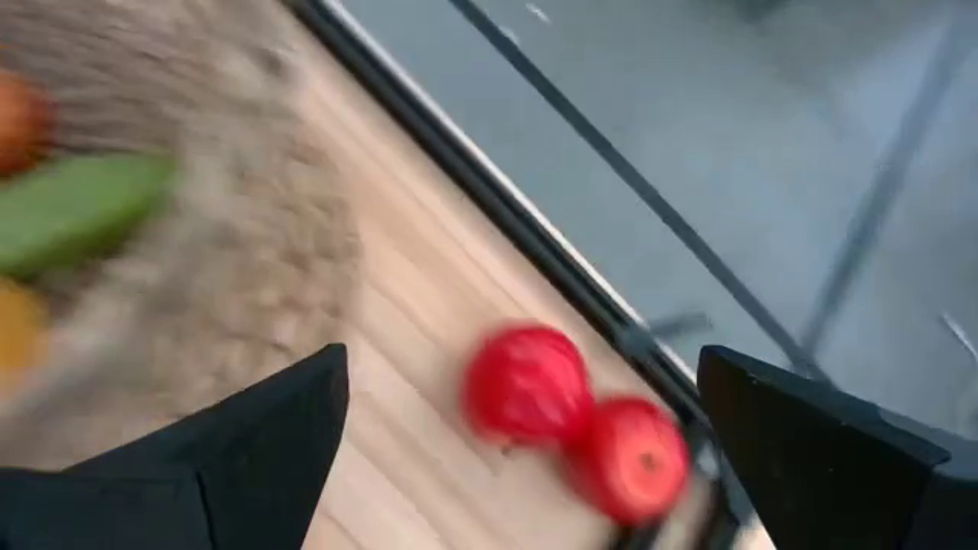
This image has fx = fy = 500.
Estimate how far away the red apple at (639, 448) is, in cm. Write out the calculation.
True size ≈ 7.3 cm
Edges: (597, 508), (666, 412)
Apparent size = sqrt((666 - 597)^2 + (508 - 412)^2) = 118 px
Distance = focal length * true size / apparent size = 500 * 7.3 / 118 = 30.9 cm
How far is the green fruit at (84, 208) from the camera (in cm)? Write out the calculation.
True size ≈ 4.9 cm
Edges: (70, 160), (97, 252)
Apparent size = sqrt((97 - 70)^2 + (252 - 160)^2) = 96 px
Distance = focal length * true size / apparent size = 500 * 4.9 / 96 = 25.5 cm
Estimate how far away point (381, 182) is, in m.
0.37
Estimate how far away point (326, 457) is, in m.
0.09
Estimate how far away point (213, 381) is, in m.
0.28
